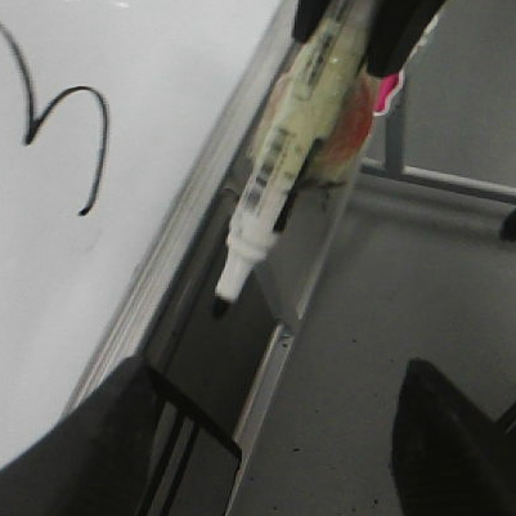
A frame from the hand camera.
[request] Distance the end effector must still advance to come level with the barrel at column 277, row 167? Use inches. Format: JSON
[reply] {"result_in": 2.6}
